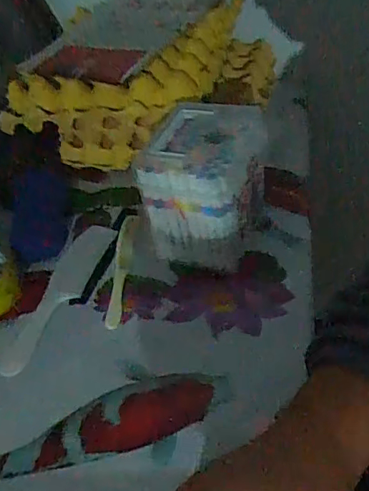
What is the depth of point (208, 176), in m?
0.51
